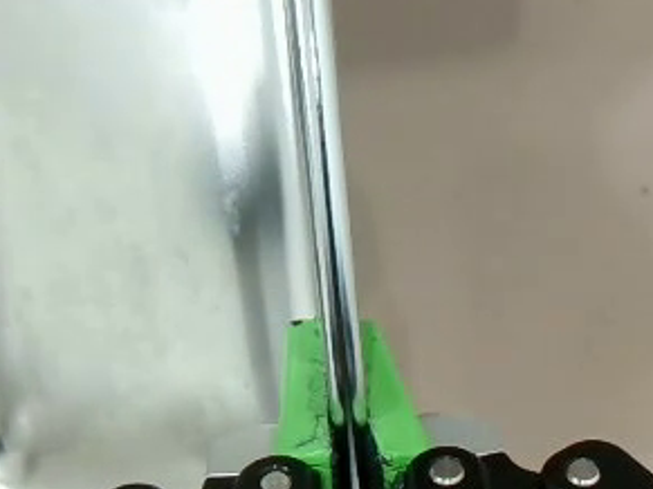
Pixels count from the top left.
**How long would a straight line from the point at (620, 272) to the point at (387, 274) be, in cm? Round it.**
9 cm.

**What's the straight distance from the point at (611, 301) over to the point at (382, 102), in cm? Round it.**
12 cm.

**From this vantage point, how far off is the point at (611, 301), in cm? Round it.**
30 cm.

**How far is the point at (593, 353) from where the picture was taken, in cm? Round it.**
31 cm.

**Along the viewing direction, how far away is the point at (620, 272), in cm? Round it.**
29 cm.

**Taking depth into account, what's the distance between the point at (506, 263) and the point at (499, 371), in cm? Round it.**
5 cm.

